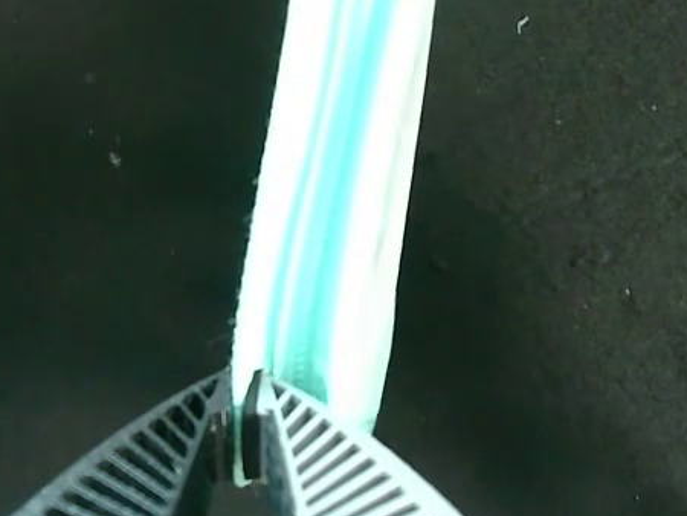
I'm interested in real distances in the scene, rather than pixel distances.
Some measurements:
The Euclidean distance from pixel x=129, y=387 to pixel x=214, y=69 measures thirteen centimetres.
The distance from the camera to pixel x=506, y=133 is twenty-nine centimetres.
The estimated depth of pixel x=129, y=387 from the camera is twenty-seven centimetres.
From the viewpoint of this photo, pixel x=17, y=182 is twenty-seven centimetres away.
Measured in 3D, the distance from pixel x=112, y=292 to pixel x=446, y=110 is fifteen centimetres.
